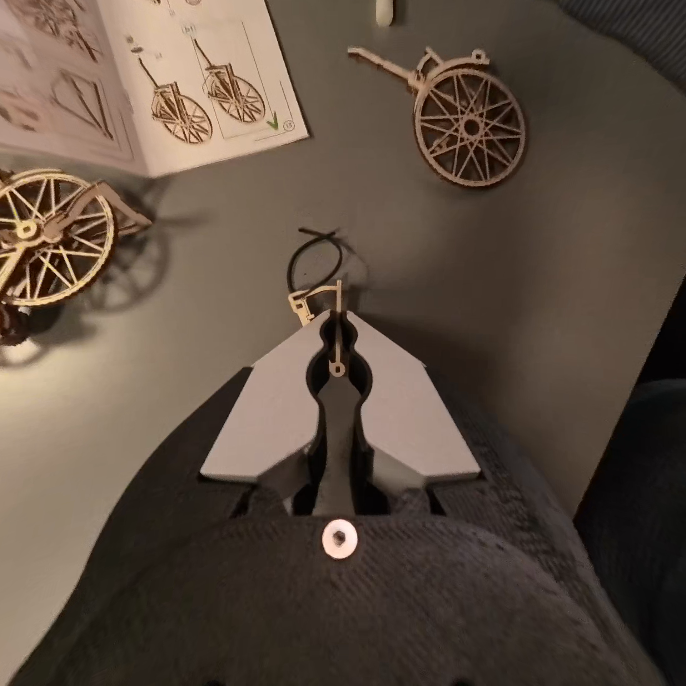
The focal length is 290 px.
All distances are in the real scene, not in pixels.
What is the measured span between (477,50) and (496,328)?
0.17 m

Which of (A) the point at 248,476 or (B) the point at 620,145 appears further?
(B) the point at 620,145

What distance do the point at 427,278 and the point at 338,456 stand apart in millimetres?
107

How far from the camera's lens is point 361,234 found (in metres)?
0.16

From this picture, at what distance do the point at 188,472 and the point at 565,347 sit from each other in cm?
19.0

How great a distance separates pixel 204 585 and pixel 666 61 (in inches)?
12.70

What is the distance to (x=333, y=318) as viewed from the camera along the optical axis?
13.1cm

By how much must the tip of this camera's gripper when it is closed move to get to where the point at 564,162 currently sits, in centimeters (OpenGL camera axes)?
(13.1, 9.2, -1.8)

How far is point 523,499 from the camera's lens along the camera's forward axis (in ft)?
0.20

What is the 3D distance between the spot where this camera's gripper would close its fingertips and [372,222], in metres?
0.06

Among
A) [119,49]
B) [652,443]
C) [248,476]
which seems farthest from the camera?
[652,443]

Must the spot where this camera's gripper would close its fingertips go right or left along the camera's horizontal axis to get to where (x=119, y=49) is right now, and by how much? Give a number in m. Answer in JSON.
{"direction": "left", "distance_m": 0.121}

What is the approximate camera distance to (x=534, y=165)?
0.554ft

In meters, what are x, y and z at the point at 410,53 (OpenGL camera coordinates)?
(0.040, 0.169, -0.169)

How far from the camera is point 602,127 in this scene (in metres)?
0.17

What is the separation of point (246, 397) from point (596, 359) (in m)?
0.19

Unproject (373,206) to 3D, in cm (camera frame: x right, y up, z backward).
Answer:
(1.7, 7.6, -16.1)

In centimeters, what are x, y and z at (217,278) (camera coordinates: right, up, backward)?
(-6.6, 3.4, -15.2)

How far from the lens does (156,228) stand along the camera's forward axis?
151mm

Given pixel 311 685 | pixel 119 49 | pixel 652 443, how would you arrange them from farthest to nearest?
pixel 652 443 → pixel 119 49 → pixel 311 685

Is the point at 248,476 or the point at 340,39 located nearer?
the point at 248,476

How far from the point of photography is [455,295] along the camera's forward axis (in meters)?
0.16

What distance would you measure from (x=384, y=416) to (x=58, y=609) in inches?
7.35

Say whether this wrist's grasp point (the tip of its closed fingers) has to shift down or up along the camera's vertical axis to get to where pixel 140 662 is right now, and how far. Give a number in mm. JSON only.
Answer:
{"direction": "down", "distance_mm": 57}

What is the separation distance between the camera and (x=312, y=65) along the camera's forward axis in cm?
16.4

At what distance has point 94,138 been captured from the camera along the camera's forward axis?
13.7 centimetres
